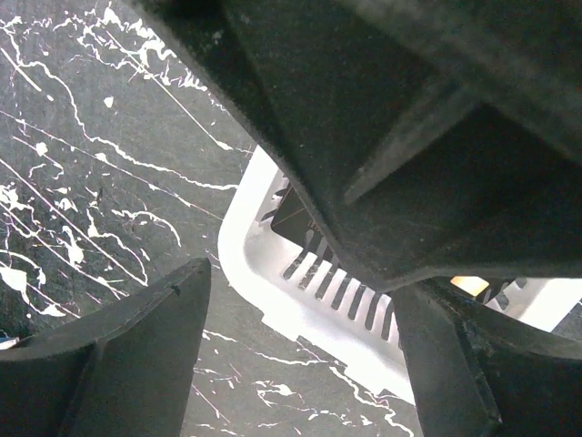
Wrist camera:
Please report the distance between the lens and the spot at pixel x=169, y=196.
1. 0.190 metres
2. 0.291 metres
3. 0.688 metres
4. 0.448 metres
1
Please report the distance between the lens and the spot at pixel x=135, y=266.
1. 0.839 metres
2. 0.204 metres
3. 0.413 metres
2
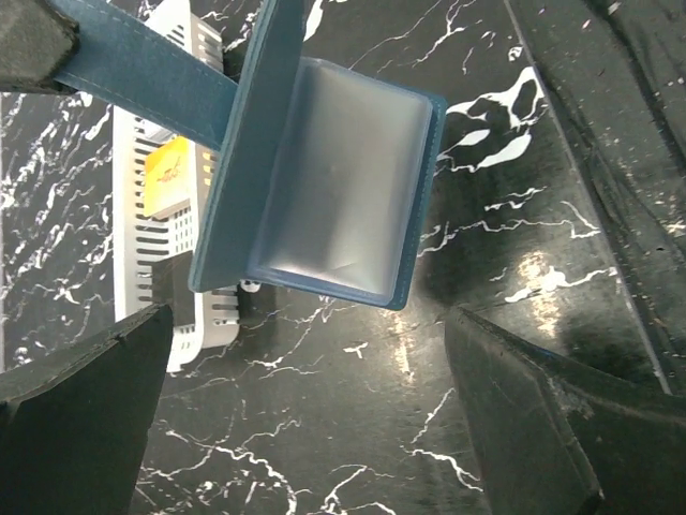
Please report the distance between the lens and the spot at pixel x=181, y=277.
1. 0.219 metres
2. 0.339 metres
2
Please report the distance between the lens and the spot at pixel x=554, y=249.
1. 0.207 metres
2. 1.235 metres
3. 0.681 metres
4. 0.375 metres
1
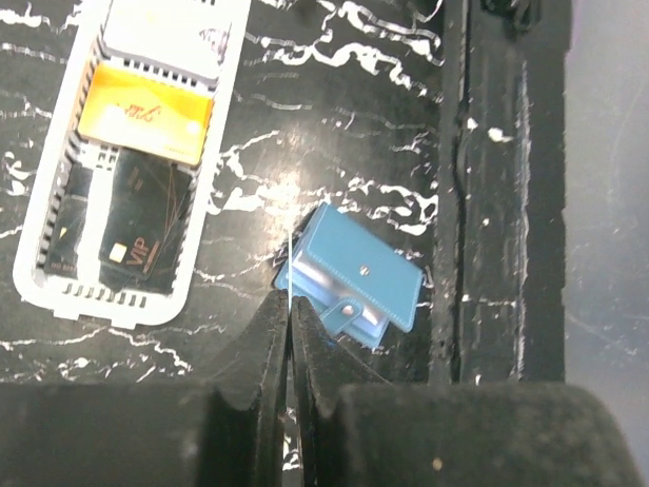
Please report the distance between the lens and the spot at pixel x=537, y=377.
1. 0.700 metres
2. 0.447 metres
2
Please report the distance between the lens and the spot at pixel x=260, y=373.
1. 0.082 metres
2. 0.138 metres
1
